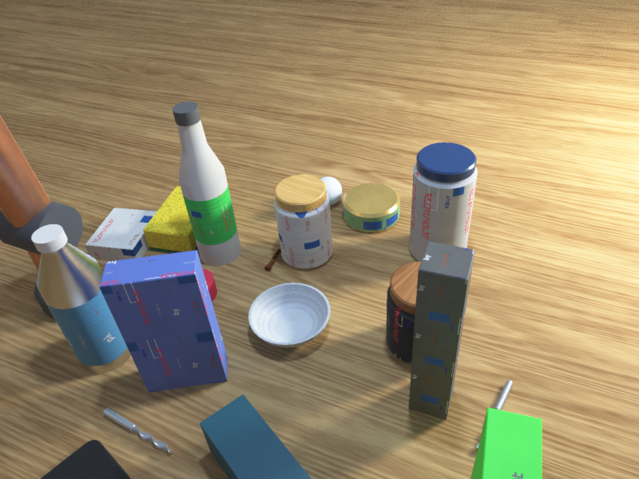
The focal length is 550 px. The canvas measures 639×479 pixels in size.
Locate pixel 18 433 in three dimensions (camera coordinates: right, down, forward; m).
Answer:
(-0.326, 0.211, 0.596)

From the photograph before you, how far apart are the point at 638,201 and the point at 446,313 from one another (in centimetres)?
52.3

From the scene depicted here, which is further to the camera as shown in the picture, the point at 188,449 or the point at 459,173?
the point at 459,173

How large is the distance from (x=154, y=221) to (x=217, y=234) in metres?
0.119

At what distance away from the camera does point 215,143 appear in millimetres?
1038

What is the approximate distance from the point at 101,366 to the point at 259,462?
25.3 centimetres

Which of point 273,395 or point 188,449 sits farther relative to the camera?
point 273,395

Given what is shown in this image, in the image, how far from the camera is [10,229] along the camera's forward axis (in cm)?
63.9

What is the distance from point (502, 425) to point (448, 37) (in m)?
1.165

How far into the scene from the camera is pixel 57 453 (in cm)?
57.6

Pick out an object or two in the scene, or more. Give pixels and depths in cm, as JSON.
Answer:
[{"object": "box", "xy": [121, 235], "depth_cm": 79.9}, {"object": "bottle", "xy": [205, 191], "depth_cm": 69.5}, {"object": "jar", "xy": [442, 196], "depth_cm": 66.5}, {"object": "bowl", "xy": [289, 314], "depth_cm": 69.5}]

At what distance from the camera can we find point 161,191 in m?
0.927

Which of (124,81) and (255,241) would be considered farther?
(124,81)

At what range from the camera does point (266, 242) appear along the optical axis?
811mm

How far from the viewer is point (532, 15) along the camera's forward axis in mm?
1423

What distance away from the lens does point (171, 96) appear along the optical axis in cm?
120.1

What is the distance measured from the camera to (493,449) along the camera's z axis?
0.376 m

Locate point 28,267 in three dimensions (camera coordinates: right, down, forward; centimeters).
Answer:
(-42.5, 4.0, 80.4)
